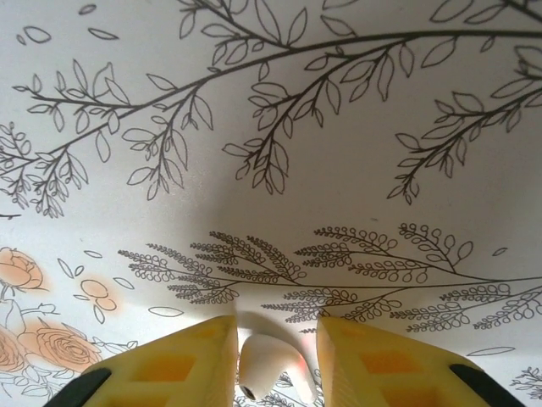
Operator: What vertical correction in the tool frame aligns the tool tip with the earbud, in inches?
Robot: Offset is 0.2 inches down.
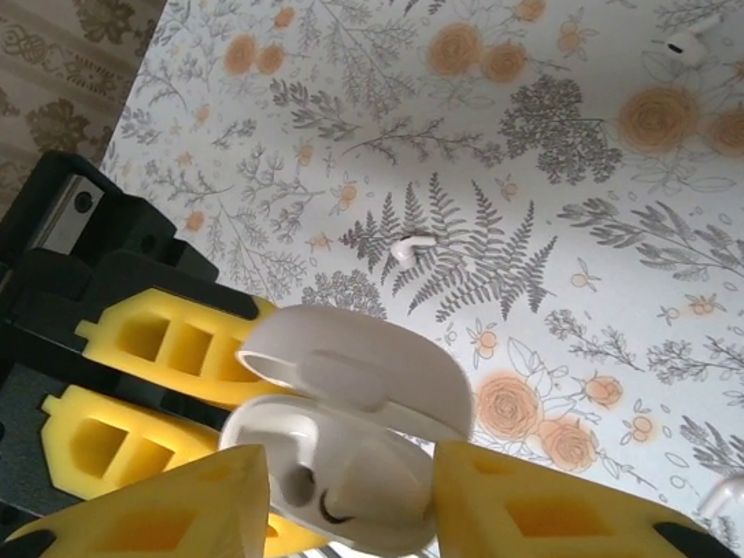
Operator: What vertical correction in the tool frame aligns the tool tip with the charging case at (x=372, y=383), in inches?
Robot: Offset is 0.7 inches up.
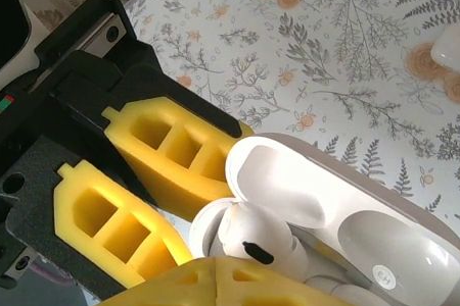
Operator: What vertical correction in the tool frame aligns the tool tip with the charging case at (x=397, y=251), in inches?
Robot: Offset is 0.4 inches up.
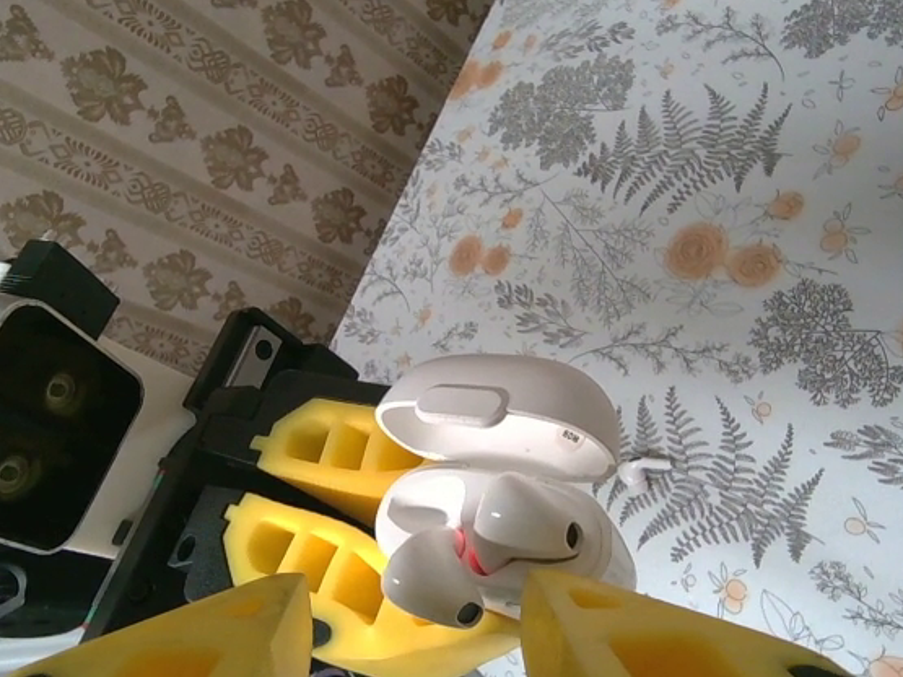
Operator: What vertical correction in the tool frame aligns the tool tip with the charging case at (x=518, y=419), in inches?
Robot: Offset is 0.8 inches up.
